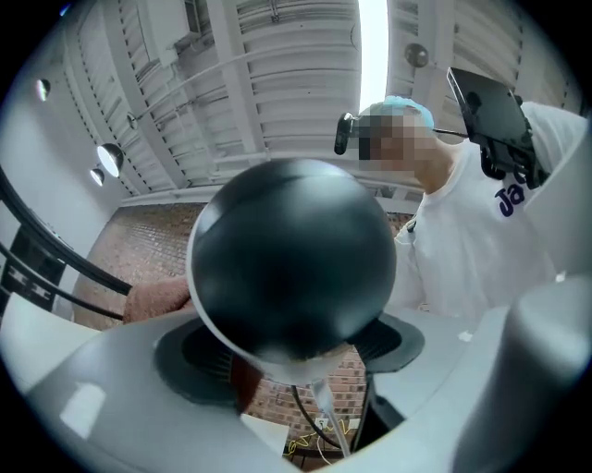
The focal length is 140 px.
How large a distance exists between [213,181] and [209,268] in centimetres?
232.9

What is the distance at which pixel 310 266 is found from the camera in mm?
71

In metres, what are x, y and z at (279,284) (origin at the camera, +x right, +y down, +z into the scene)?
(-0.008, 0.027, 0.071)

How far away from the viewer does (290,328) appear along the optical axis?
0.073m

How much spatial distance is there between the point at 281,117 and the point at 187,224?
1.902 meters

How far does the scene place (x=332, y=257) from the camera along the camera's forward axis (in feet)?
0.236

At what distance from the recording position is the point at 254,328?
7.3 centimetres

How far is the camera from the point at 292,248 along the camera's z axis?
0.071m

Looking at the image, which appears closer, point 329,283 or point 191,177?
point 329,283

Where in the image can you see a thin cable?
[329, 412]

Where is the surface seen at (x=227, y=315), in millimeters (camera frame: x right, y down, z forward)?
(-41, 50, 73)

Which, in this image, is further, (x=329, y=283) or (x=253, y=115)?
(x=253, y=115)

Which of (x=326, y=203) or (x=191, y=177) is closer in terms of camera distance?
(x=326, y=203)

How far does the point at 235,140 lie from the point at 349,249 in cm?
225.9

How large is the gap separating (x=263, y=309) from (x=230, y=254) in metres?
0.036

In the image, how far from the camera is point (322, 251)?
0.072 metres

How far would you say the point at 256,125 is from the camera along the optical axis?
1.393m

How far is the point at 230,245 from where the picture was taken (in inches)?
2.80
